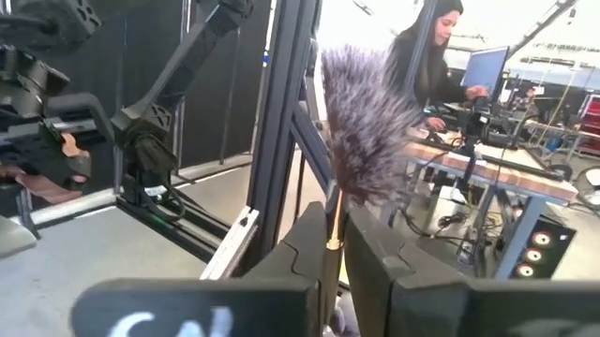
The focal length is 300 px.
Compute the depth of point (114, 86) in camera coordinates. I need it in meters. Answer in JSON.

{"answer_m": 1.93}

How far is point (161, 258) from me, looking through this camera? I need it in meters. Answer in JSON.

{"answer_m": 1.45}

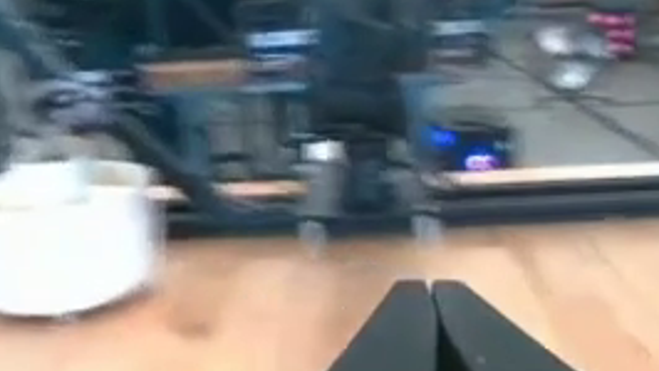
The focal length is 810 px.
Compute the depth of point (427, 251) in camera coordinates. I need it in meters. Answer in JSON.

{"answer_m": 0.71}

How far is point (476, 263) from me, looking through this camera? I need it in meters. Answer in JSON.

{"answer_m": 0.68}

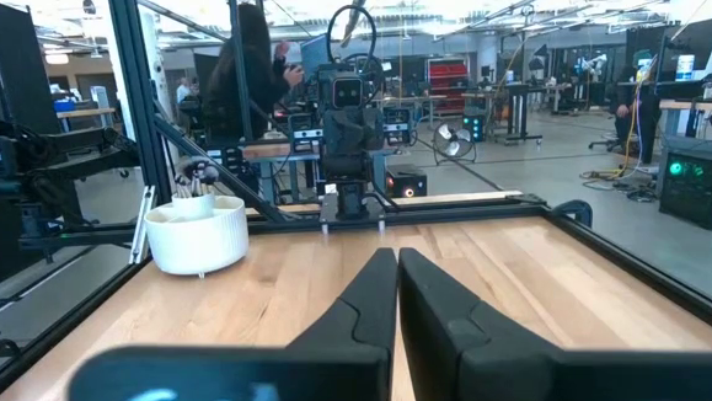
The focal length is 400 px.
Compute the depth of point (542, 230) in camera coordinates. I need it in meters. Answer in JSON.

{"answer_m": 0.70}

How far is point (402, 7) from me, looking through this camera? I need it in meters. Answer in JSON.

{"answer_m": 3.87}

